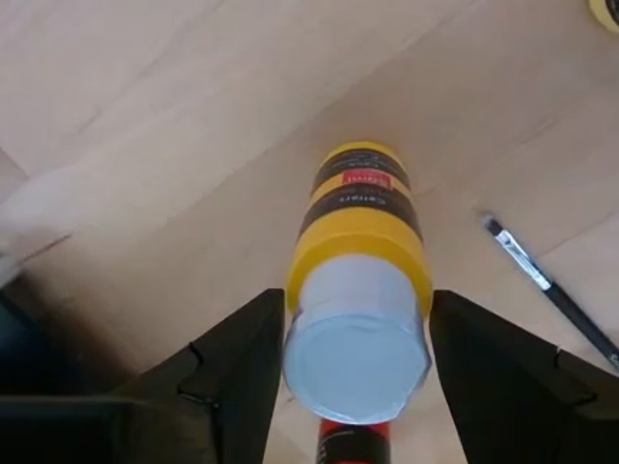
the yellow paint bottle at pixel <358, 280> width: 0.032 m
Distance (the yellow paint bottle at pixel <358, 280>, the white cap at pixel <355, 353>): 0.014 m
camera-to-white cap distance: 0.086 m
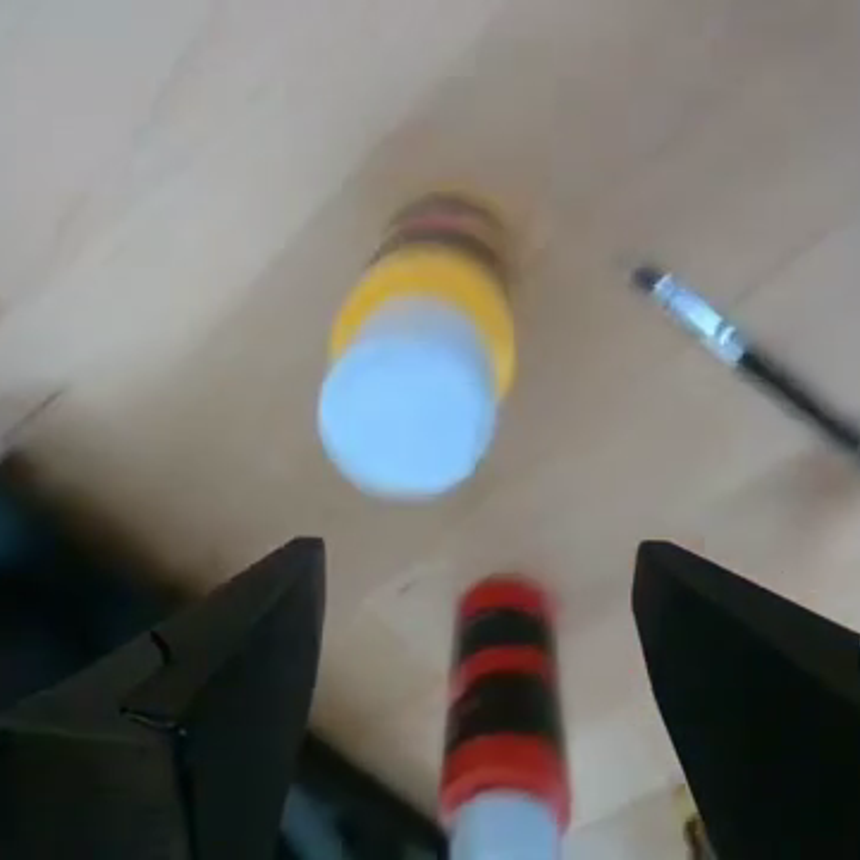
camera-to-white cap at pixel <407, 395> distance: 0.116 m
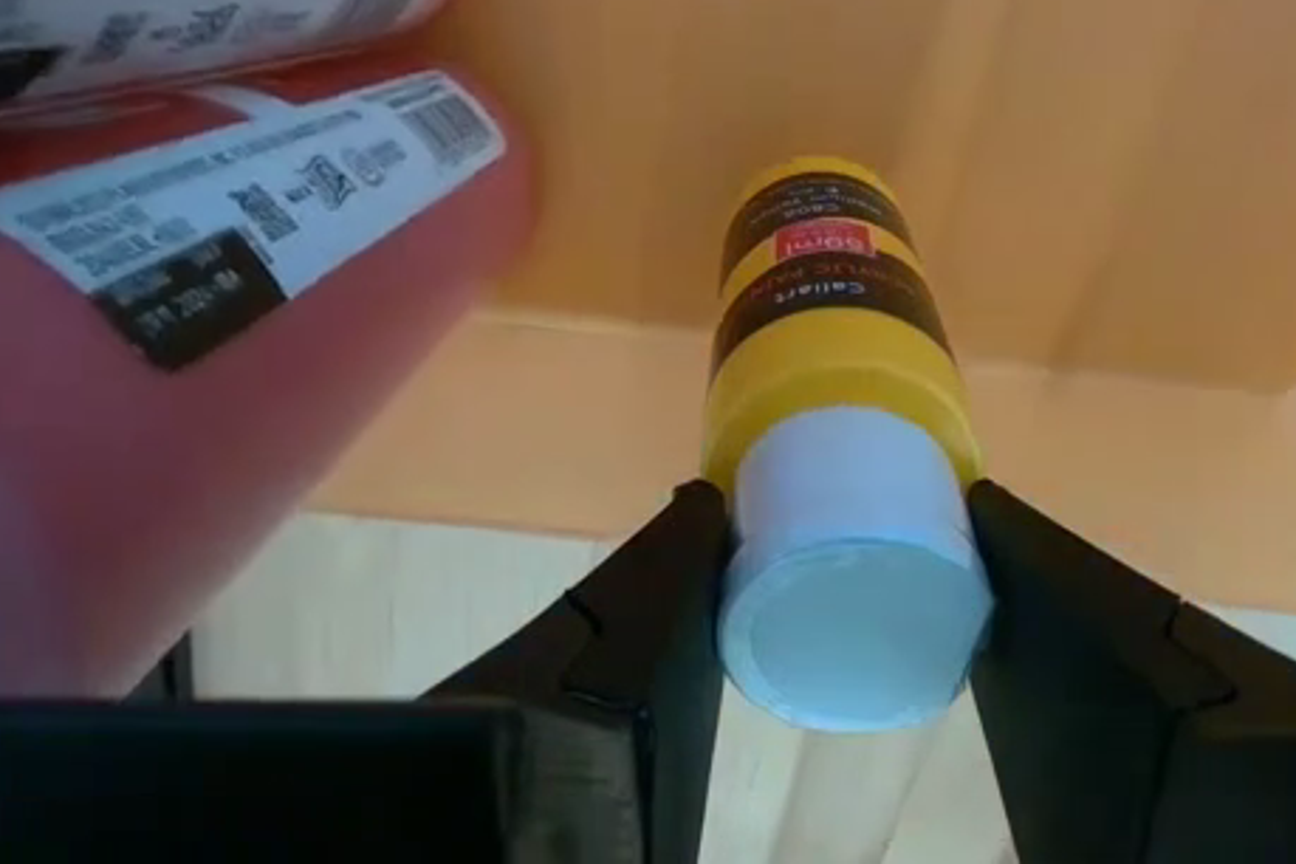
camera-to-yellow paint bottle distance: 0.093 m
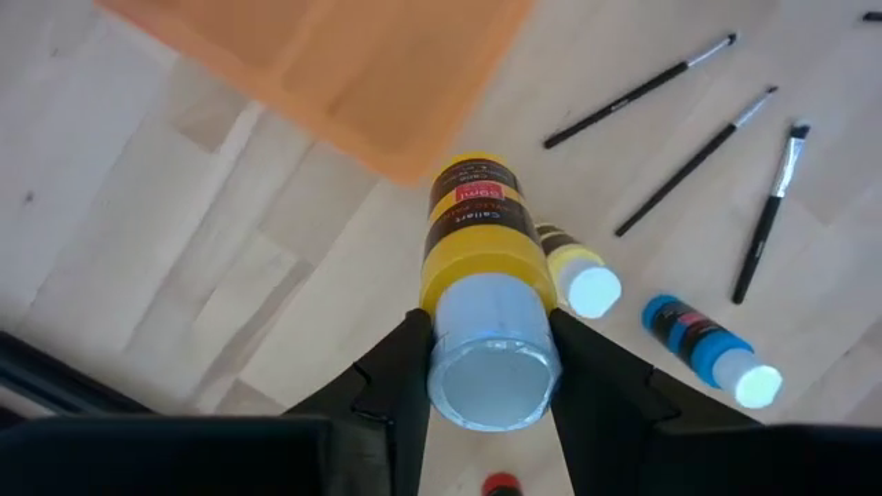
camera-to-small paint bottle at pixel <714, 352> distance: 0.262 m
